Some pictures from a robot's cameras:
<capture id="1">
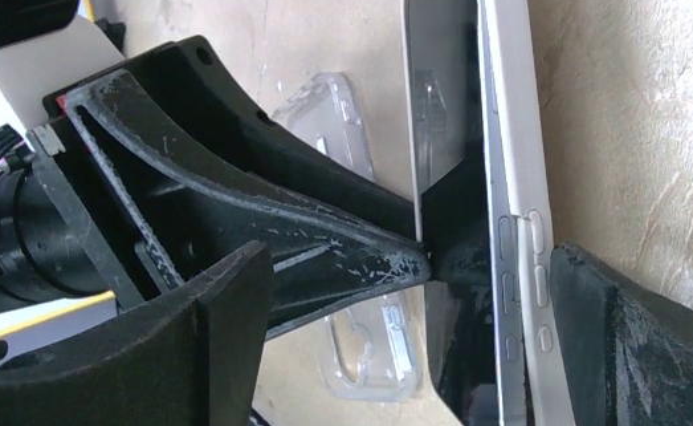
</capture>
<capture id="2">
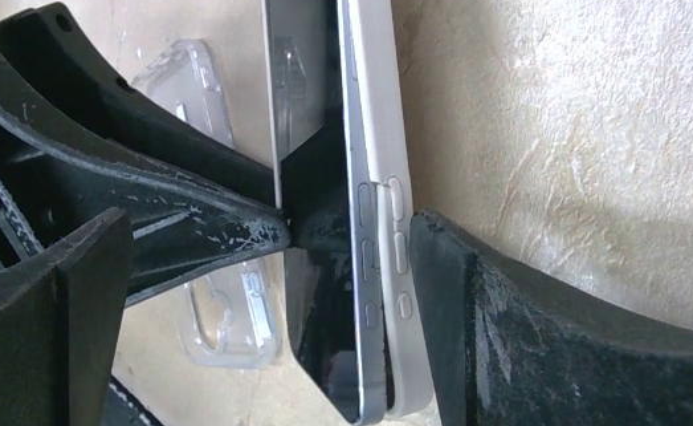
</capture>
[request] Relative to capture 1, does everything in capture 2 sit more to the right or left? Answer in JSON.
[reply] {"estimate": "left"}
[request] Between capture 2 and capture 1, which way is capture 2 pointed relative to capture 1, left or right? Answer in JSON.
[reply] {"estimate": "right"}
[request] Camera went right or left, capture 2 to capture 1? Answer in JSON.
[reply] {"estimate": "left"}
